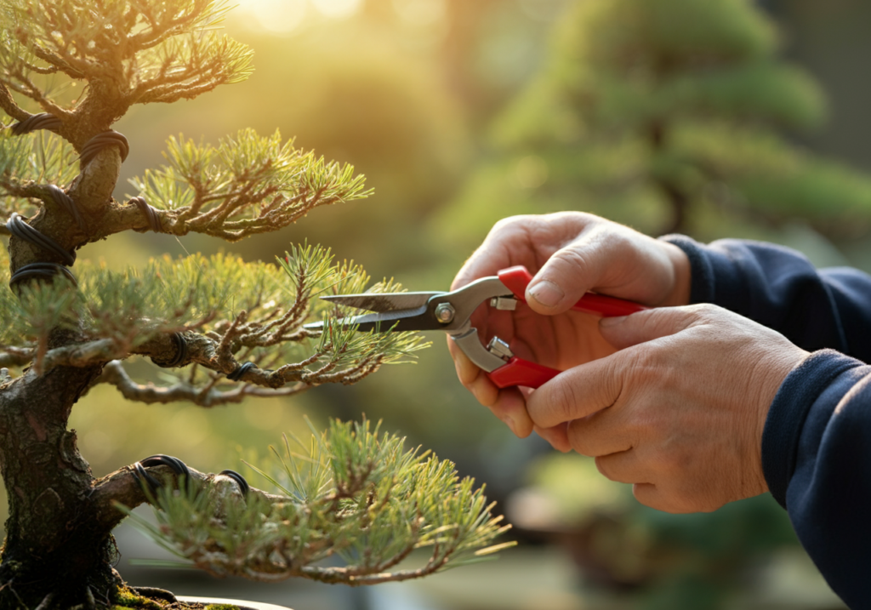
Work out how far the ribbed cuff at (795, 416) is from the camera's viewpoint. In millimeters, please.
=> Approximately 488 millimeters
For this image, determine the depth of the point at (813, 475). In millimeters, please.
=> Approximately 469 millimeters
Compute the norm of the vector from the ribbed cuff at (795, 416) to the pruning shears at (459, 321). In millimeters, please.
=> Approximately 182 millimeters
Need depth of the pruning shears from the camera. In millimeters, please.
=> Approximately 565 millimeters
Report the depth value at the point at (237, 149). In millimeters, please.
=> Approximately 495 millimeters
